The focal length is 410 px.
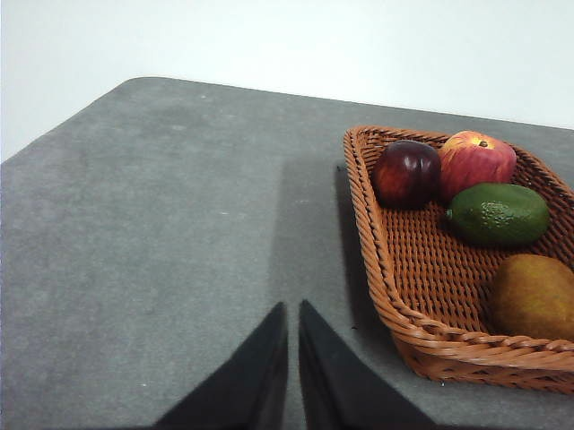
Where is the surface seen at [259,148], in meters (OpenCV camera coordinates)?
(-0.042, -0.084, 0.504)

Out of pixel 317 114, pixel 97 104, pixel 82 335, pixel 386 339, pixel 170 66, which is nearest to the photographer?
pixel 82 335

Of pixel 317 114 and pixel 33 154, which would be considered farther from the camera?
pixel 317 114

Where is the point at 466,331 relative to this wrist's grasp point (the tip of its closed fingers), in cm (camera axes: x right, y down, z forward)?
(8.3, 2.7, 7.7)

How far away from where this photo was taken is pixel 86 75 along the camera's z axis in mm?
691

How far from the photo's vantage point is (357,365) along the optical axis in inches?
3.34

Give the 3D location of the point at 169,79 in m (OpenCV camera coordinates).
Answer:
(-0.213, -0.235, 0.704)

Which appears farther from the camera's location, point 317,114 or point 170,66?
point 170,66

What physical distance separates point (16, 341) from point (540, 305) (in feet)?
1.00

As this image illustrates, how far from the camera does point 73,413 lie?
0.674 feet

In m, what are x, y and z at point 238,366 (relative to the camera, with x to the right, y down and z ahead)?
(-0.012, 0.032, 0.085)

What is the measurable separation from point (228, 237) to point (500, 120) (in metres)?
0.60

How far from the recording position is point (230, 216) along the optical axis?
37.1 centimetres

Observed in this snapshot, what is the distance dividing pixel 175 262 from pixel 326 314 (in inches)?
4.74

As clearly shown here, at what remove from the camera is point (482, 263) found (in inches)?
13.21

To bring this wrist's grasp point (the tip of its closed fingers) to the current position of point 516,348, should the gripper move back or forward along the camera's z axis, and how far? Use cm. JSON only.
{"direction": "forward", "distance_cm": 7.5}

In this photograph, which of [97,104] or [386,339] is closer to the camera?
[386,339]

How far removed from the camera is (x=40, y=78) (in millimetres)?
690

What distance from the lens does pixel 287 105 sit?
65.8cm

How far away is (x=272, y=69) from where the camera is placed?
687 millimetres

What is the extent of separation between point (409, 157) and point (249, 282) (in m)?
0.18

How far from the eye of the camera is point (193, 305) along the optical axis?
0.904 feet

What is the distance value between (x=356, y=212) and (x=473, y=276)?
4.45 inches

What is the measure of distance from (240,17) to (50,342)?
56.3cm

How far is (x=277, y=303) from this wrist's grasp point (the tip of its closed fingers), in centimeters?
16.6

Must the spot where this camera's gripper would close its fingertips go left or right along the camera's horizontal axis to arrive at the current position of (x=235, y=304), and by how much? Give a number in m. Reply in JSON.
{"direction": "left", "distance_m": 0.041}

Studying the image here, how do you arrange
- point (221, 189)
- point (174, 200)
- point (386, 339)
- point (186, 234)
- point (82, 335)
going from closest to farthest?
point (82, 335) → point (386, 339) → point (186, 234) → point (174, 200) → point (221, 189)
